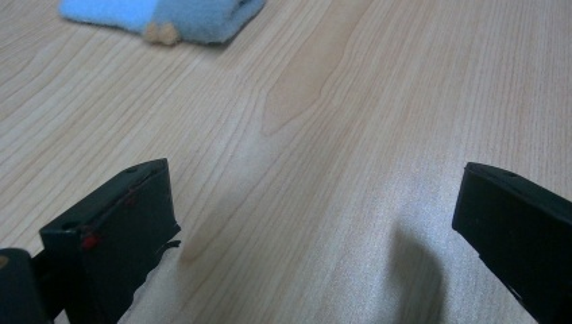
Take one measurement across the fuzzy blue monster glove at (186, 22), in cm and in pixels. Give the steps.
Physical size ≈ 9.5 cm
Edge pixels: (81, 22), (246, 22)
Apparent size = 246 − 81 = 165 px
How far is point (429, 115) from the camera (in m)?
0.135
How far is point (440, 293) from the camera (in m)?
0.098
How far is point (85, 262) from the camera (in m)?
0.057
